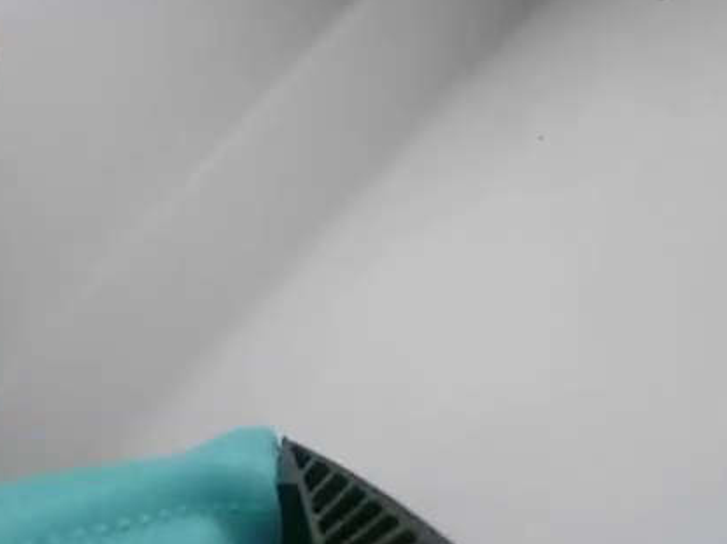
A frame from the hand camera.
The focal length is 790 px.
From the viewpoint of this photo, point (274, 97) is 1.478 m away.
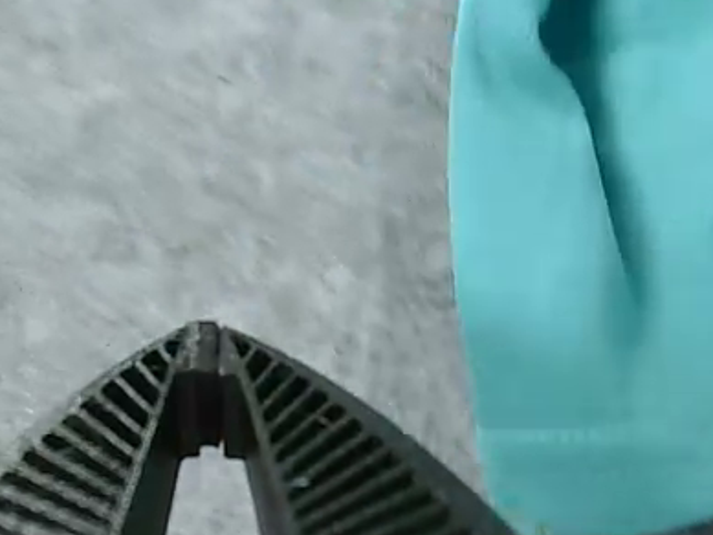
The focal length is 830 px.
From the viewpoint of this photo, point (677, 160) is 0.168 m away.
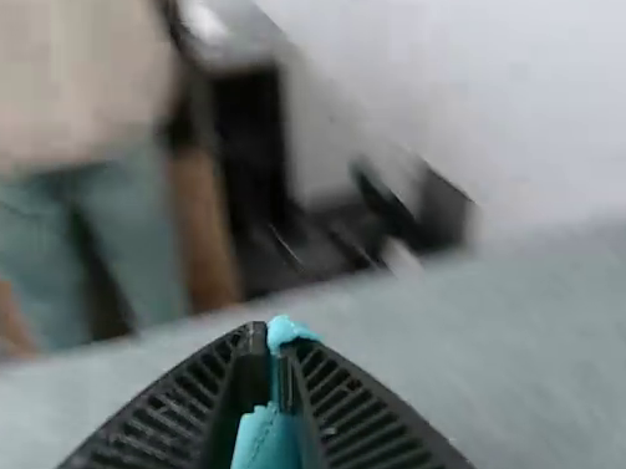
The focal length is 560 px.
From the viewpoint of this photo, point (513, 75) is 1.053 m away.
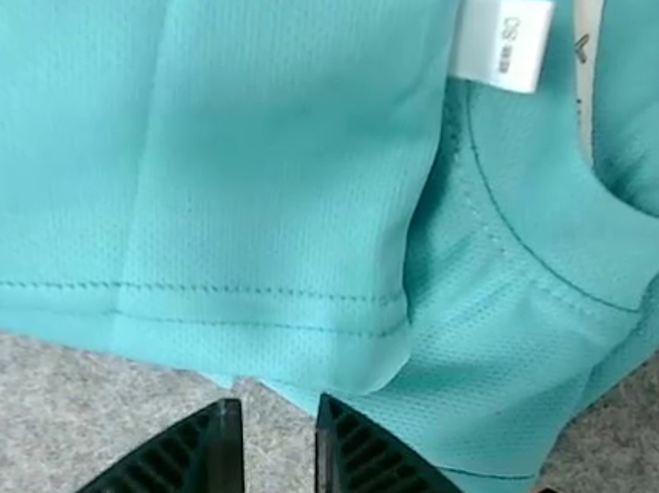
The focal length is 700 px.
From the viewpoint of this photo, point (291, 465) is 0.178 m away.
